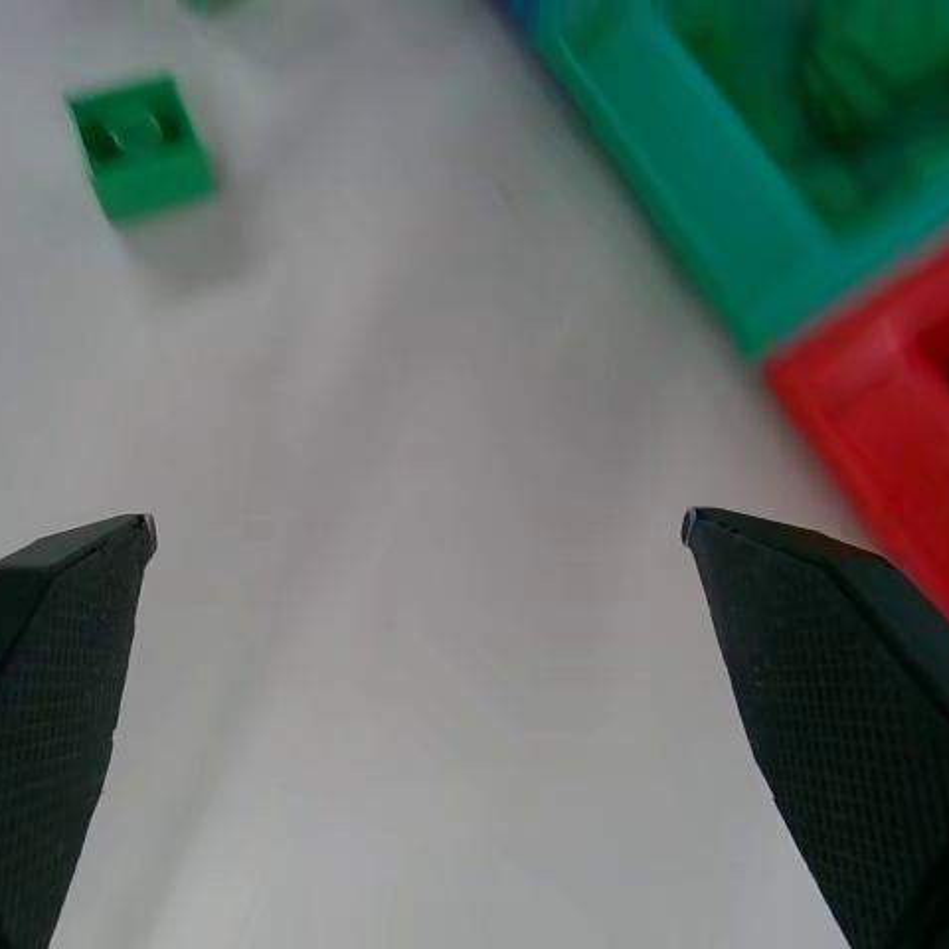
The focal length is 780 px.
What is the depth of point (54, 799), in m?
0.07
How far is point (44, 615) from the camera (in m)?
0.07
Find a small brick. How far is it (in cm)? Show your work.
Location: (139, 151)
Opposite edges: (88, 163), (194, 130)
Apparent span = sqrt((194 - 88)**2 + (163 - 130)**2) = 111 px
True span ~ 3.2 cm
Depth = focal length * true span / apparent span = 780 * 3.2 / 111 = 22.5 cm
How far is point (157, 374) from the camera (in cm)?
22.3
